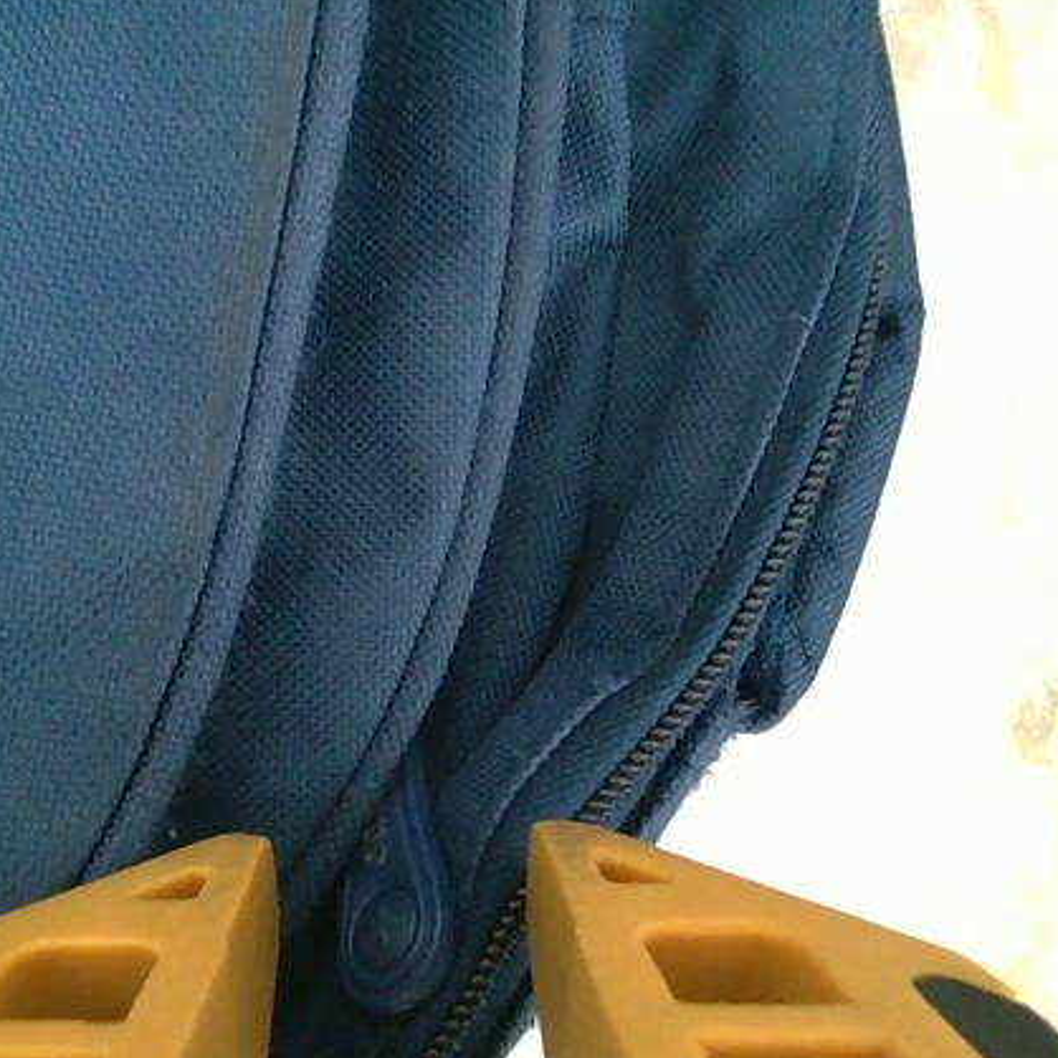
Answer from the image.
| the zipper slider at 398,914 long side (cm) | 2.4 |
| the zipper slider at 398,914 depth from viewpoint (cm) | 10.3 |
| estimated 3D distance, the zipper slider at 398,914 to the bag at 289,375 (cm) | 5.7 |
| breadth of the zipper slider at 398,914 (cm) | 1.1 |
